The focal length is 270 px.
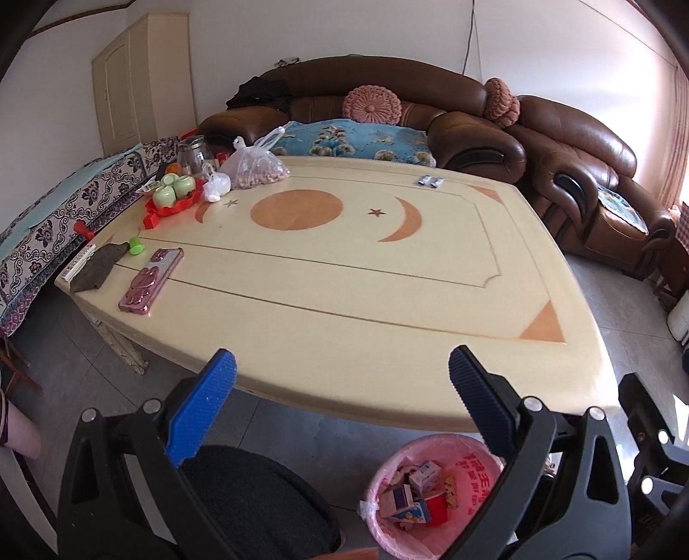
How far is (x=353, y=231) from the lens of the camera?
50.3 centimetres

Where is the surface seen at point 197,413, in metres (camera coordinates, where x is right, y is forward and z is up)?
(-0.053, 0.075, -0.049)

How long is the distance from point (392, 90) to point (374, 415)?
1810 millimetres

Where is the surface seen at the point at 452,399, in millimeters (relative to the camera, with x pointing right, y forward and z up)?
(122, 260, -139)

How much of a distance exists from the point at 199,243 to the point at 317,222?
250mm

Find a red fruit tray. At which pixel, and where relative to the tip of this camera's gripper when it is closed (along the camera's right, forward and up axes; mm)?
(175, 200), offset (-461, 460, 241)

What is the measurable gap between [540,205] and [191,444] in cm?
156.6

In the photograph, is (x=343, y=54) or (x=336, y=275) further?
(x=343, y=54)

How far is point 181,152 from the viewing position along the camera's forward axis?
0.657 m

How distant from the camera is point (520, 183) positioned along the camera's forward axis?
116.9 cm

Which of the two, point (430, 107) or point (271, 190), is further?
point (430, 107)

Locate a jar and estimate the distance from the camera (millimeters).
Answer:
[194, 151], 672 millimeters

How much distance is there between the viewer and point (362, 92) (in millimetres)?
1365

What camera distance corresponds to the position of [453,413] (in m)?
0.248

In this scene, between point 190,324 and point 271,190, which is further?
point 271,190

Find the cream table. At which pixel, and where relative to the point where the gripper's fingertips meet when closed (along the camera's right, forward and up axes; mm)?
[345, 302], offset (0, 240, 0)

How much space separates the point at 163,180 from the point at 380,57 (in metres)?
1.653

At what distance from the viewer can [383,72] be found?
1.358 metres

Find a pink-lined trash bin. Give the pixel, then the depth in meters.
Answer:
[435, 496], 0.408 meters

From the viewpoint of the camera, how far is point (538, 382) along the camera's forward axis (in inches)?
10.25

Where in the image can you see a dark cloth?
[97, 267]

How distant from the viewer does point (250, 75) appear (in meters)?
1.719

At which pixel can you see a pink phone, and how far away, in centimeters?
(151,280), 37.9 centimeters
